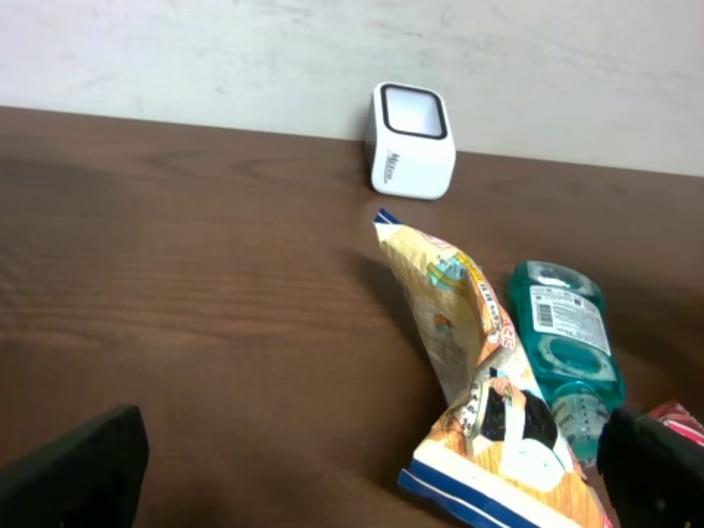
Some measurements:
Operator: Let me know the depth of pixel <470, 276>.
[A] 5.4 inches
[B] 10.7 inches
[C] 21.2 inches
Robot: B
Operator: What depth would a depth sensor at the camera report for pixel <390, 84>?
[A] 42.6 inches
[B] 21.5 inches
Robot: B
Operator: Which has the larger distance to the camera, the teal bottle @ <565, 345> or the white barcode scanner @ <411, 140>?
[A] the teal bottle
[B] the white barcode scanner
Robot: B
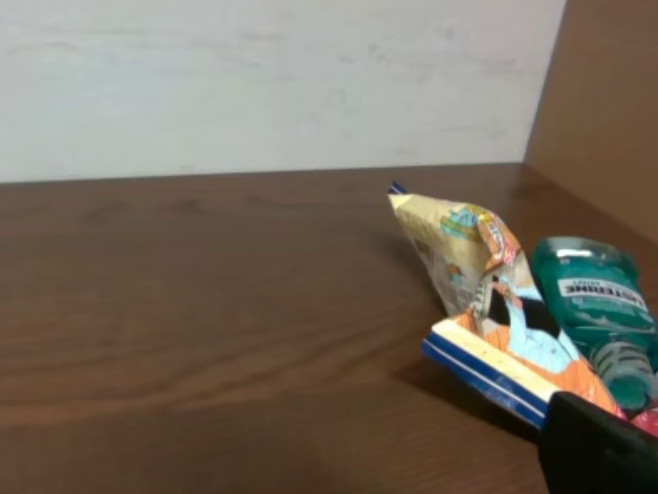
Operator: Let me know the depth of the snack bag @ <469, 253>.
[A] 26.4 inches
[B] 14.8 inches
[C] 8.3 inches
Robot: B
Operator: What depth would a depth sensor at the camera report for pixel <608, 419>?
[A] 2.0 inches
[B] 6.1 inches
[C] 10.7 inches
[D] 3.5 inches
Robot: D
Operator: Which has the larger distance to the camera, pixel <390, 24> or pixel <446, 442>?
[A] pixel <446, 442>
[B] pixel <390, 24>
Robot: B
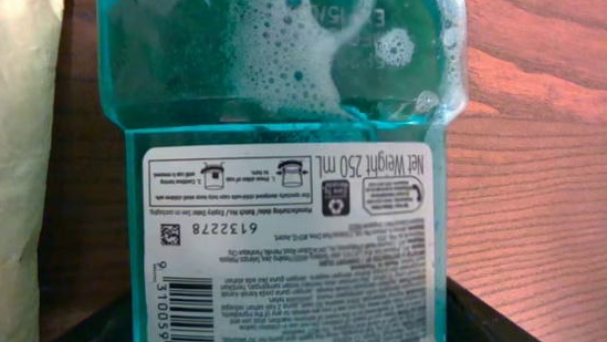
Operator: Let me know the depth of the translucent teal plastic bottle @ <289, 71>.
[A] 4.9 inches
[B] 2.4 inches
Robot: B
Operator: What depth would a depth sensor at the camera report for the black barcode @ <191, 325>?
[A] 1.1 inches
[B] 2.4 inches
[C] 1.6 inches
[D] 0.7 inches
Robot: B
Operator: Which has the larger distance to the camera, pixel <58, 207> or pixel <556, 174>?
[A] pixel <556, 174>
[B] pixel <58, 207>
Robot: A
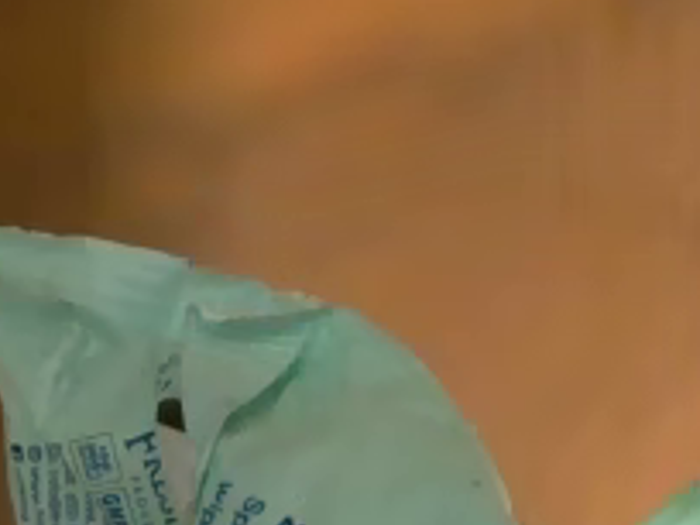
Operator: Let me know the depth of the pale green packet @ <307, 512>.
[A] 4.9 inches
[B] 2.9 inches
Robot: B
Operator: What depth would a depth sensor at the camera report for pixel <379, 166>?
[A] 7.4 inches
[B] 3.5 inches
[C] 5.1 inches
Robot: A
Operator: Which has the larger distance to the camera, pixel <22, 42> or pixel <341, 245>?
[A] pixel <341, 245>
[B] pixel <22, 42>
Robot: A
